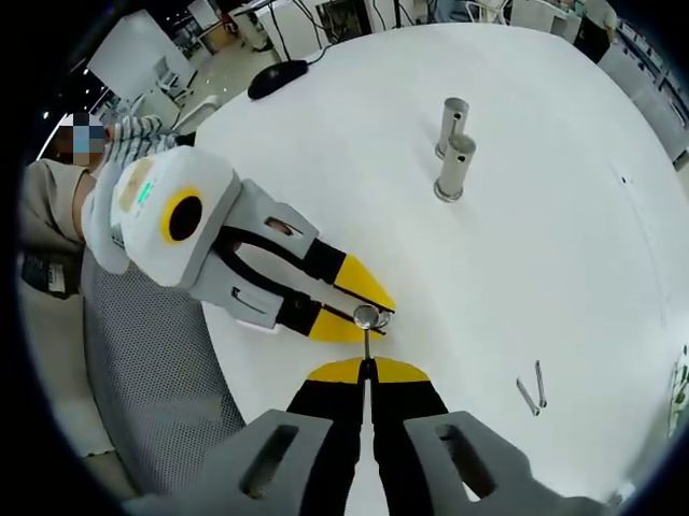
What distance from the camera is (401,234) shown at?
186 mm

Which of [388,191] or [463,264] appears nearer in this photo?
[463,264]

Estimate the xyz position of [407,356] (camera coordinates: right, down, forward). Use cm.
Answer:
(3.8, 7.6, 16.3)

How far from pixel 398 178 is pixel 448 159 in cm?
6.2

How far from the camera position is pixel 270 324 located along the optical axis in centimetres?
12.4

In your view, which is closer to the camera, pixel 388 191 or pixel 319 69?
pixel 388 191

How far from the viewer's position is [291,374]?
176 mm

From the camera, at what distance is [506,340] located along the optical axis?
0.149m

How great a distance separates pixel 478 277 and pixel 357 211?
118 mm

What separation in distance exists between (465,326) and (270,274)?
17.6 cm

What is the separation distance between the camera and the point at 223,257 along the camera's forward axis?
116 mm

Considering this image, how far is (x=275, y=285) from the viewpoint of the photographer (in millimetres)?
130

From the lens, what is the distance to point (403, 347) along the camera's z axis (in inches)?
6.51

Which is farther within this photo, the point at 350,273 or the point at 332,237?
the point at 332,237

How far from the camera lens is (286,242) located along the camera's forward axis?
130 mm

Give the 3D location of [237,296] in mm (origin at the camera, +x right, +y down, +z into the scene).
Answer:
(-72, 22, 119)

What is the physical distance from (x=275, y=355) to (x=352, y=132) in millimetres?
239

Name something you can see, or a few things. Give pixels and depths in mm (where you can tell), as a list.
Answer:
- metal pin (369, 314): 125 mm
- thin cotter pin (367, 342)
